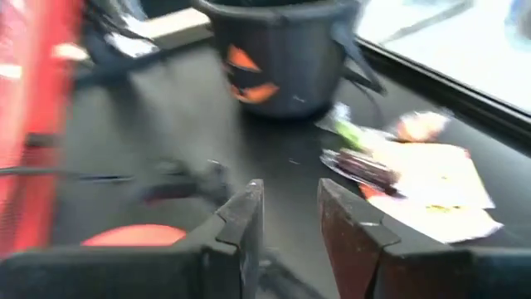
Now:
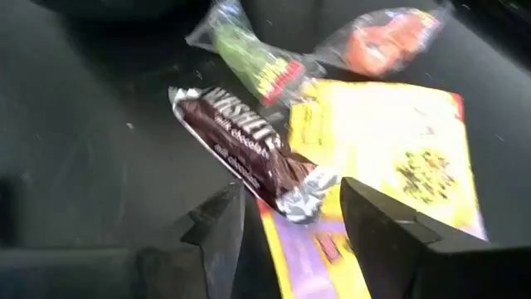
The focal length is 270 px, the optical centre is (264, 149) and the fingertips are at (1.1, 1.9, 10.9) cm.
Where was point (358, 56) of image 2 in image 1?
[406, 132]
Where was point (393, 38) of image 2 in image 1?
[424, 125]
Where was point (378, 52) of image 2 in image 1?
[417, 130]
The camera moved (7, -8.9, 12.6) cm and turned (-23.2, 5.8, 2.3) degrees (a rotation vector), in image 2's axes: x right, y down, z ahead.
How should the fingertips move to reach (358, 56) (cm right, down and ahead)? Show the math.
In image 1: (406, 132)
Lens distortion: small
Without the rotation = (406, 132) rotated by (23.2, -5.8, -2.3) degrees = (384, 11)
Disparity in y = 11 - 56 = -45 px
Pixels from centre = 11 - 149 = -138 px
Depth = (focal length * move down - pixels from centre * move ahead) / disparity = (270 * (-8.9) - (-138) * 12.6) / (-45) = (-2403 - (-1738.8)) / (-45) = -664.2 / (-45) = 14.8 cm
Right of the camera = (x - centre x) * depth / focal length = (358 - 264) * 14.8 / 270 = 5.2 cm
Down from the camera = (y - centre y) * depth / focal length = (56 - 149) * 14.8 / 270 = -5.1 cm
Offset = (right, down, depth) - fingertips = (5.2, -5.1, 14.8) - (1.1, 1.9, 10.9) = (4.1, -7.0, 3.9) cm
Between the fingers? no
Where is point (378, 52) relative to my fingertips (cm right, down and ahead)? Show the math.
In image 1: (417, 130)
Lens distortion: small
Without the rotation = (417, 130) rotated by (23.2, -5.8, -2.3) degrees = (395, 8)
Disparity in y = 8 - 52 = -44 px
Pixels from centre = 8 - 149 = -141 px
Depth = (focal length * move down - pixels from centre * move ahead) / disparity = (270 * (-8.9) - (-141) * 12.6) / (-44) = (-2403 - (-1776.6)) / (-44) = -626.4 / (-44) = 14.2 cm
Right of the camera = (x - centre x) * depth / focal length = (378 - 264) * 14.2 / 270 = 6.0 cm
Down from the camera = (y - centre y) * depth / focal length = (52 - 149) * 14.2 / 270 = -5.1 cm
Offset = (right, down, depth) - fingertips = (6.0, -5.1, 14.2) - (1.1, 1.9, 10.9) = (4.9, -7.0, 3.3) cm
Between the fingers? no
